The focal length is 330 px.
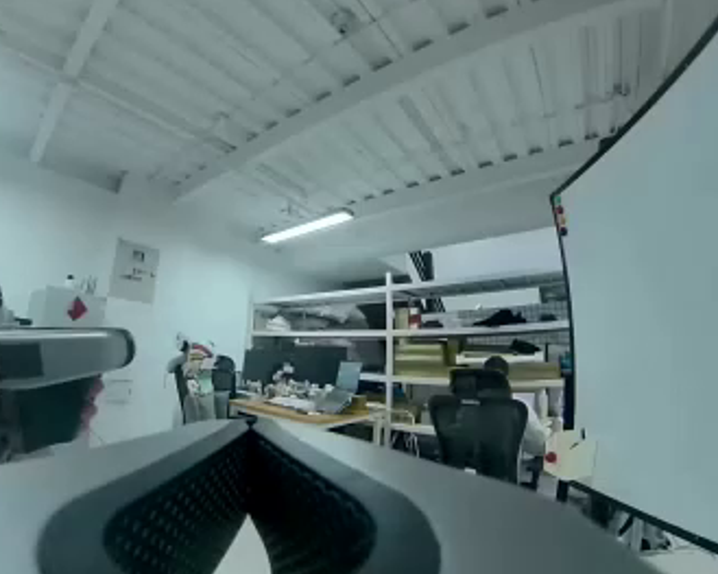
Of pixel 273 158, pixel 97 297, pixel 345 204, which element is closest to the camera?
pixel 97 297

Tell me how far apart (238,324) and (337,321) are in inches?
65.33

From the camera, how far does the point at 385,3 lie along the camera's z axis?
140.3 centimetres

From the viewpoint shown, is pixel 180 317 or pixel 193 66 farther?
pixel 180 317

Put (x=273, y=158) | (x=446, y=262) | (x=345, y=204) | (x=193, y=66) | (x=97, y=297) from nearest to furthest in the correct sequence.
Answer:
(x=193, y=66), (x=97, y=297), (x=273, y=158), (x=345, y=204), (x=446, y=262)

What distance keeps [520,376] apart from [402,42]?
235.9 centimetres

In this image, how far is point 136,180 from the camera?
269.4 cm

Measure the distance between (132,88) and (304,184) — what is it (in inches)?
74.05

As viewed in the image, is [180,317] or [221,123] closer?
[221,123]

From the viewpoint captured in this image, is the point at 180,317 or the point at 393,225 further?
the point at 393,225

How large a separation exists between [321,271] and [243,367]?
71.93 inches

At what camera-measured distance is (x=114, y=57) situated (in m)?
1.375

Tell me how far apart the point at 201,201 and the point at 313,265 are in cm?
175.3

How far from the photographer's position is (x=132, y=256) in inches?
101.94

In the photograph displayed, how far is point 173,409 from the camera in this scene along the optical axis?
285.2cm

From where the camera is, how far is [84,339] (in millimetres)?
130

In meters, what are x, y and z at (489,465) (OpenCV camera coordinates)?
(0.708, 0.906, 1.658)

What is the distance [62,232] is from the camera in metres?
2.117

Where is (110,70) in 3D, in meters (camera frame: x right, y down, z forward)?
(-1.521, -1.432, 1.458)

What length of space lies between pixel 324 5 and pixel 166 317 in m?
2.911

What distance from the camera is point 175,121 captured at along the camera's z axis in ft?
6.724

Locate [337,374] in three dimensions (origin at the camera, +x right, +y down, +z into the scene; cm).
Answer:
(-17.7, 78.4, 297.5)

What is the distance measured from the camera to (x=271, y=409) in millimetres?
2460
